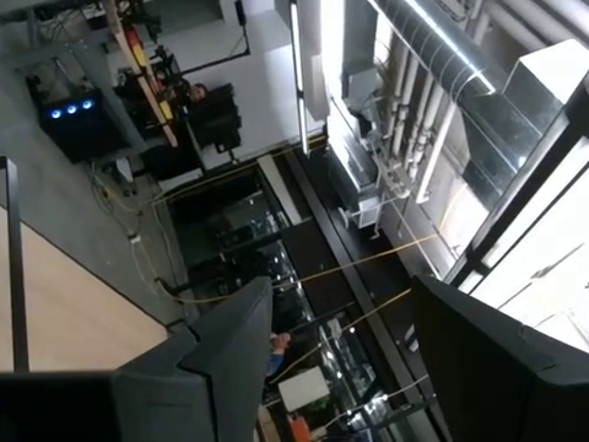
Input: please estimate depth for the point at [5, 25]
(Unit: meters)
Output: approximately 3.287 m
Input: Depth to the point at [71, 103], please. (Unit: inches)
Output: approximately 126.2 in
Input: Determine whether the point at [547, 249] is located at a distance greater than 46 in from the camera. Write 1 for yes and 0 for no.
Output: 1
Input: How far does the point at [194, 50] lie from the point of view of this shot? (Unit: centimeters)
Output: approximately 434.0 cm
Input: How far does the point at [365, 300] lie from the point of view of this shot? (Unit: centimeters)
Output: approximately 512.9 cm
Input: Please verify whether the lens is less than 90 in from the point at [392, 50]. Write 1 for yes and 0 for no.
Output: 0
